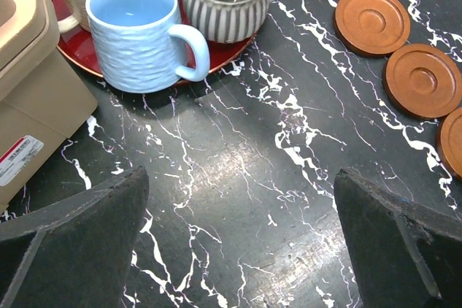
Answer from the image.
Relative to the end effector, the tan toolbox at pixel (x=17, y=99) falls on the left.
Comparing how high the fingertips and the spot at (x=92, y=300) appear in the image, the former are higher.
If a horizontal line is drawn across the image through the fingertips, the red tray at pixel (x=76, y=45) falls above it.
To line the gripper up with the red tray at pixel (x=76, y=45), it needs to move 21.5 cm to the left.
